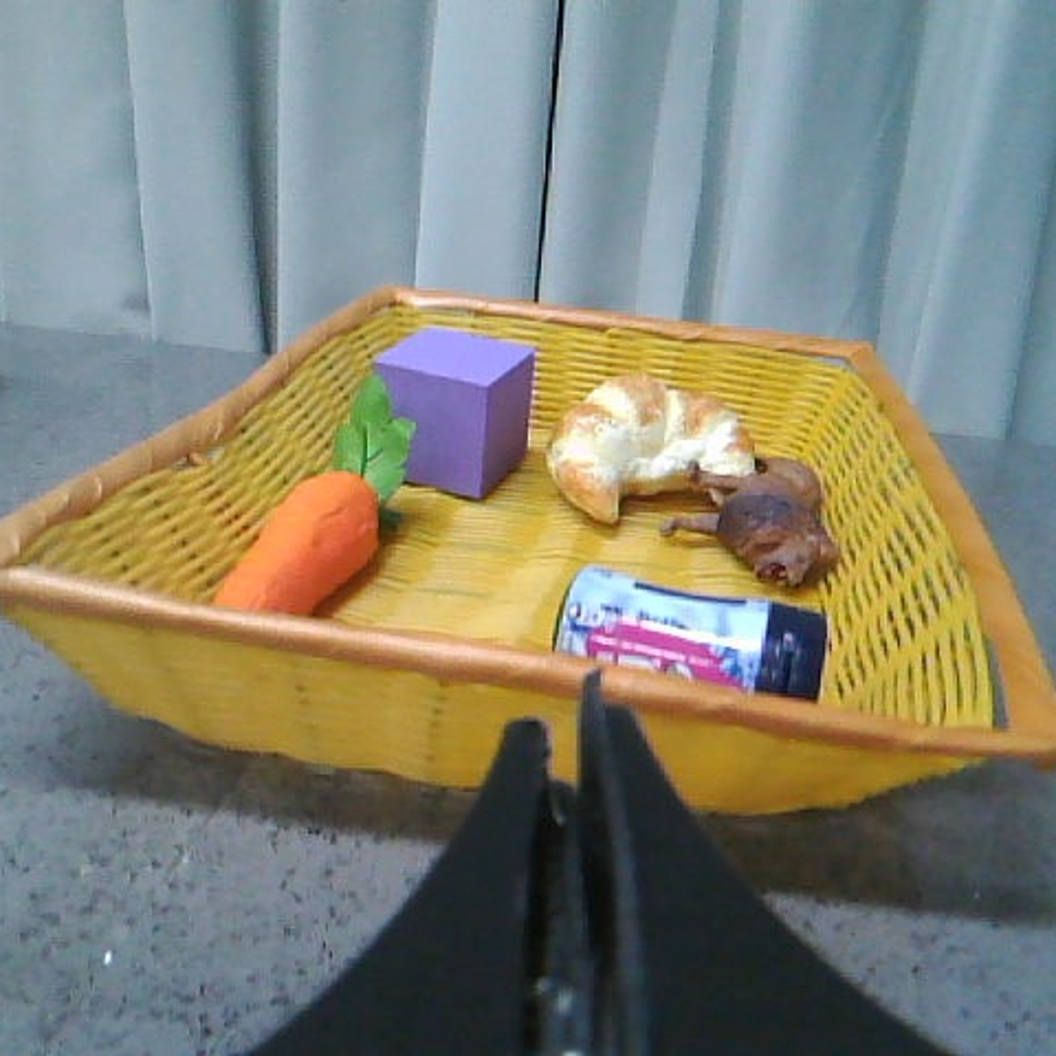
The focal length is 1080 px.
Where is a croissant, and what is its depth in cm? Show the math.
Pixel: (634, 438)
Edges: (550, 473), (728, 408)
Apparent span = √((728 − 550)² + (473 − 408)²) = 189 px
Physical span ≈ 9.3 cm
Distance = focal length × physical span ÷ apparent span = 1080 × 9.3 ÷ 189 = 53.1 cm
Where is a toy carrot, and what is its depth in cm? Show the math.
Pixel: (317, 540)
Edges: (294, 488), (376, 547)
Apparent span = √((376 − 294)² + (547 − 488)²) = 101 px
Physical span ≈ 3.9 cm
Distance = focal length × physical span ÷ apparent span = 1080 × 3.9 ÷ 101 = 41.7 cm
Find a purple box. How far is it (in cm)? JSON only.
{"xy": [458, 383], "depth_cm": 49.0}
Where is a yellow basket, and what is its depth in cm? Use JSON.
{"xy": [405, 680], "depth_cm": 27.1}
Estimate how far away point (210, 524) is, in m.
0.401
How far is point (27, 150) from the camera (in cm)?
76.4
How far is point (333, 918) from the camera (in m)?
0.268
